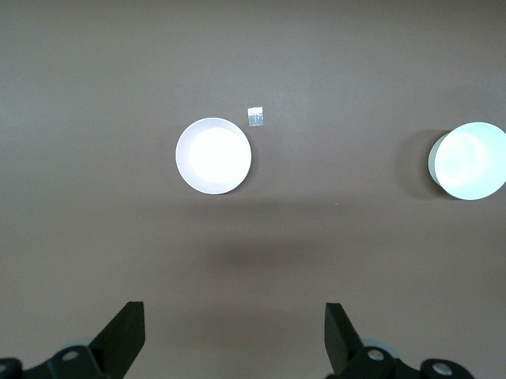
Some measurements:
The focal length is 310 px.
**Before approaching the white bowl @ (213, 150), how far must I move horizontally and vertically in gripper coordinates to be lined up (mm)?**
61 mm left, 103 mm up

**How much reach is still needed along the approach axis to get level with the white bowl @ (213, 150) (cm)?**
36.7 cm

